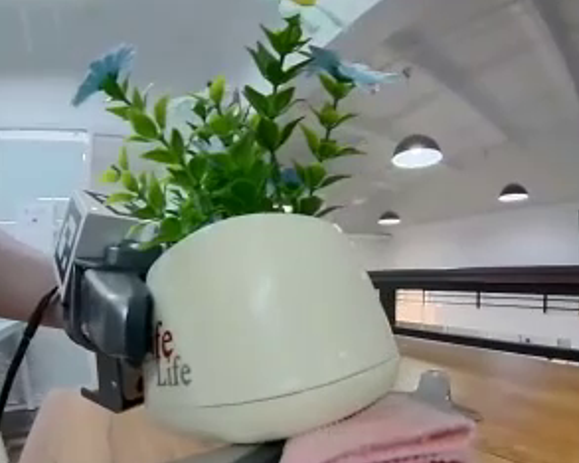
Give the depth of pixel (x=366, y=123) relative to the camera. Report lengths in meters. Number only. 4.75
How far is pixel (x=540, y=111) from where the picture was taken? Report lengths in meters. Number only. 3.89
Find the distance between the cream pot @ (x=259, y=323) and the camera. Report lengths in meters. Number only. 0.08
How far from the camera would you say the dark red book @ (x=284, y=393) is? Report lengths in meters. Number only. not found
